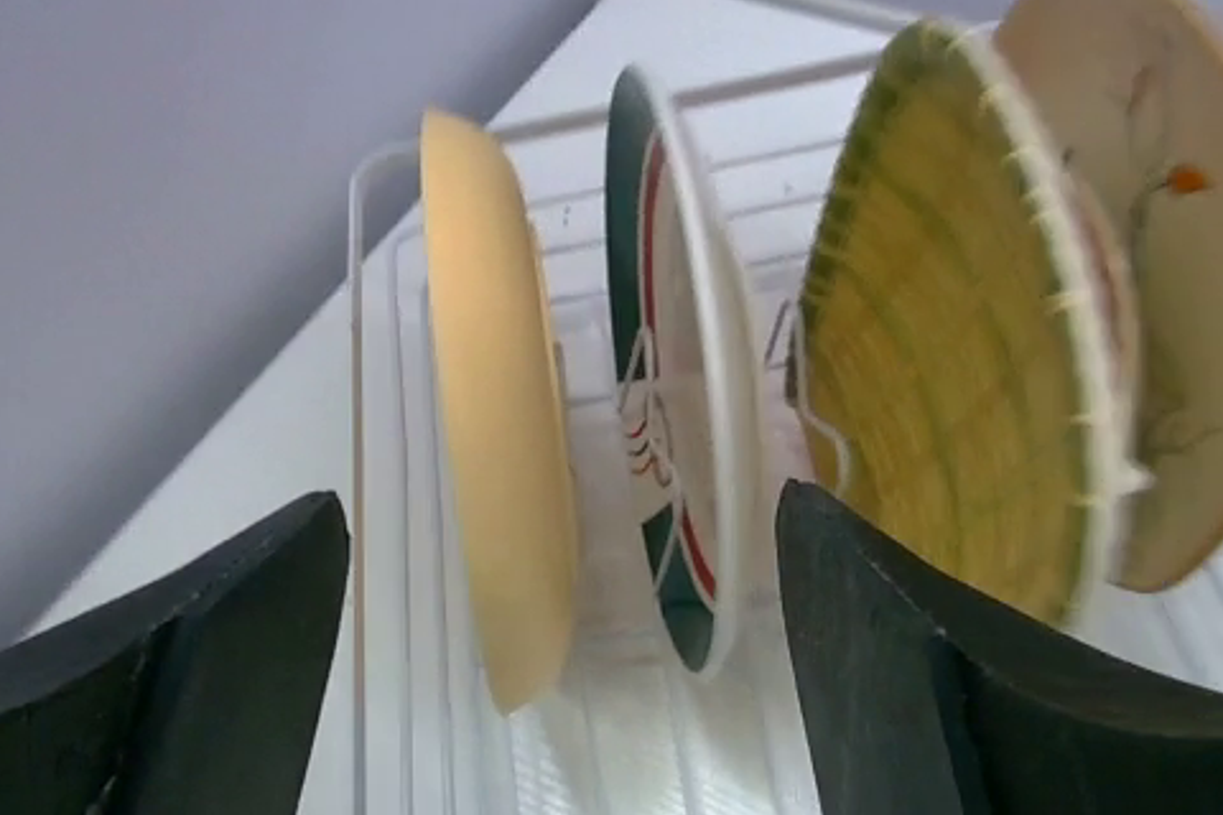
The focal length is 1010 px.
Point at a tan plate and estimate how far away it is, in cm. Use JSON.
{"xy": [493, 319], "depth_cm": 25.1}
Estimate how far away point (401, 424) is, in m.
0.467
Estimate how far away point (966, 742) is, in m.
0.076
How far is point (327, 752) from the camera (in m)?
0.381
